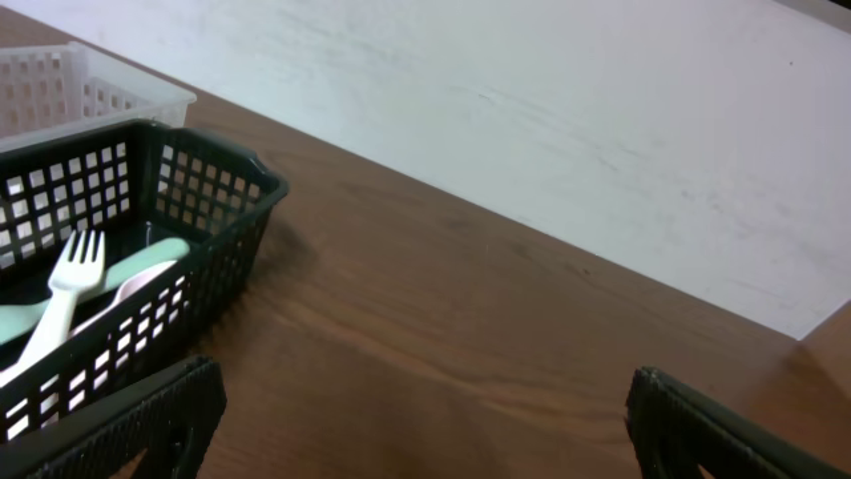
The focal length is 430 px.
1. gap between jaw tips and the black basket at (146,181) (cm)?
32.6 centimetres
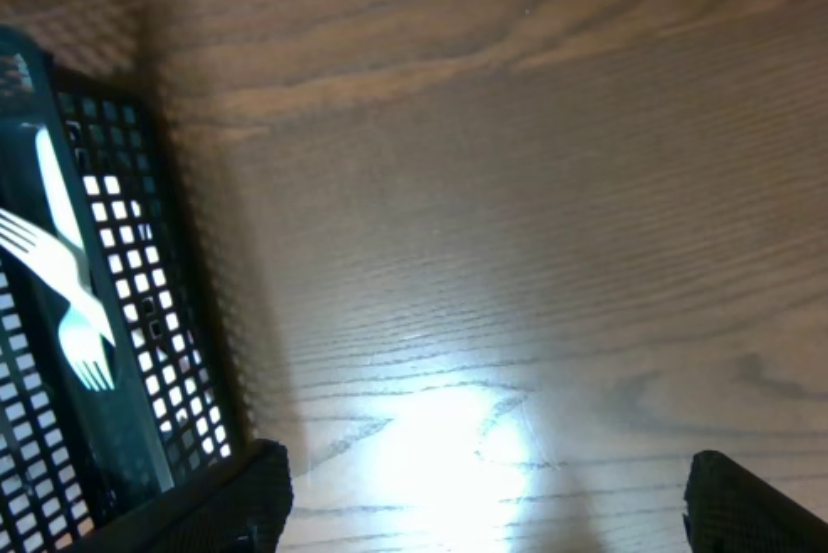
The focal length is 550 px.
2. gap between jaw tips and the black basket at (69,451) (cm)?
35.6 centimetres
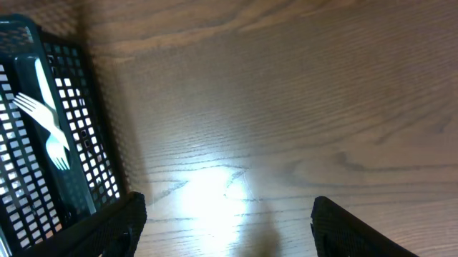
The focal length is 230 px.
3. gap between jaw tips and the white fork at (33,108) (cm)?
33.9 centimetres
